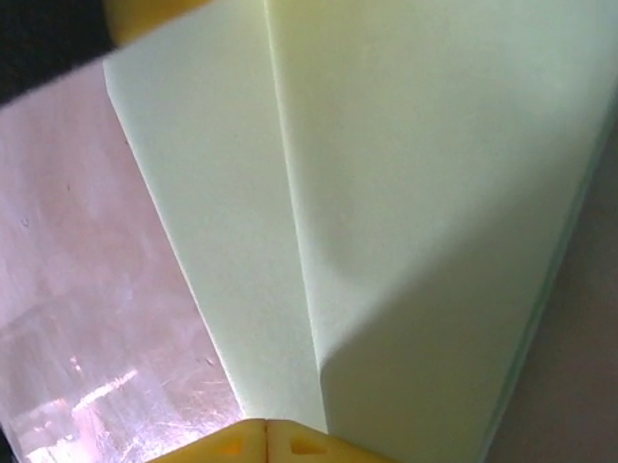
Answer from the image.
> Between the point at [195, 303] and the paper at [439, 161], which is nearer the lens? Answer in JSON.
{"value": "paper at [439, 161]"}
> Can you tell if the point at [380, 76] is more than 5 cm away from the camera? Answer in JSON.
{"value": true}
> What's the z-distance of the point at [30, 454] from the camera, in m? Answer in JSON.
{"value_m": 0.266}
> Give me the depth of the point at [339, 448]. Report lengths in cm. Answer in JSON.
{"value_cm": 7.8}
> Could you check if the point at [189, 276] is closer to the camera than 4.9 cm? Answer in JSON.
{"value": false}
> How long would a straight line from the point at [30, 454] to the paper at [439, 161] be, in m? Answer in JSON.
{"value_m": 0.288}
